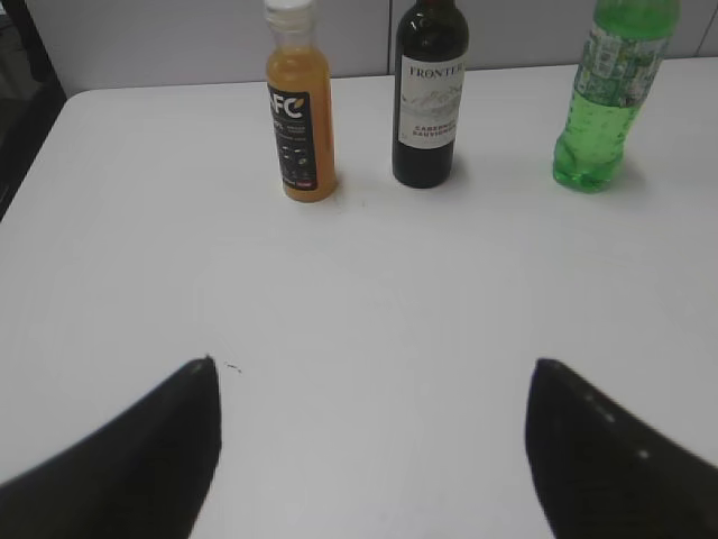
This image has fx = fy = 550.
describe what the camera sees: Three bottles stand spaced out along the far edge of a white tabletop, with two dark gripper fingers blurred in the near corners.
checking depth order, the surface at column 110, row 429 or the surface at column 327, row 371 nearer the camera? the surface at column 110, row 429
For this image, determine the depth of the point at column 301, row 108. A rough figure will do. approx. 18 inches
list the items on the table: An orange-brown bottle with a black label and white cap, a dark wine bottle, and a green plastic bottle.
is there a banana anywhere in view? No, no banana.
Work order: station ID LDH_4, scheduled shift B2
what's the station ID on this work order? The station ID is LDH_4.
